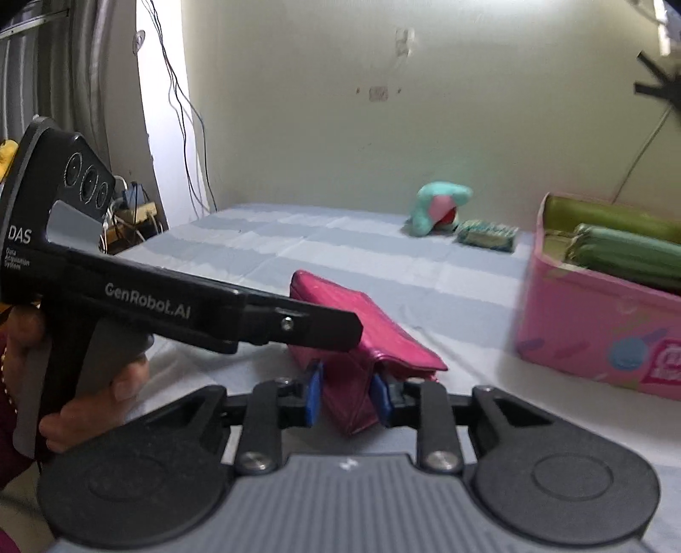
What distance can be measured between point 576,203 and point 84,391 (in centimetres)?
54.7

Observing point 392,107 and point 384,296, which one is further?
point 392,107

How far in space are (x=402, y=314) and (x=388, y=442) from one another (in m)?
0.124

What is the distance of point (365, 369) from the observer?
125 mm

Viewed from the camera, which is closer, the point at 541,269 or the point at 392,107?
the point at 541,269

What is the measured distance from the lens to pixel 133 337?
0.126 meters

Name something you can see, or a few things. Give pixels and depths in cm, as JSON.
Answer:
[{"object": "small green packet", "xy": [487, 235], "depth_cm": 36.2}, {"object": "teal plush toy", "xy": [438, 208], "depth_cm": 40.1}]

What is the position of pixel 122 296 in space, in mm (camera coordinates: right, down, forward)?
(-77, 1, 88)

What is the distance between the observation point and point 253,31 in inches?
19.41

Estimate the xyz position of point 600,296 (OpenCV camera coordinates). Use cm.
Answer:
(14.5, 0.2, 14.1)

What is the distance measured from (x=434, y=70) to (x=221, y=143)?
0.560 meters

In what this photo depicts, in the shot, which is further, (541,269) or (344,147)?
(344,147)

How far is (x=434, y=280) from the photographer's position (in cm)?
30.8

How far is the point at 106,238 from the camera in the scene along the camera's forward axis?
638 mm

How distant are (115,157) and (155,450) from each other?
3.803 feet

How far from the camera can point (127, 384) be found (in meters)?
0.124

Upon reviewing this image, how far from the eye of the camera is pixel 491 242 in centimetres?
36.1

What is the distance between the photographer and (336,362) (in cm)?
13.9
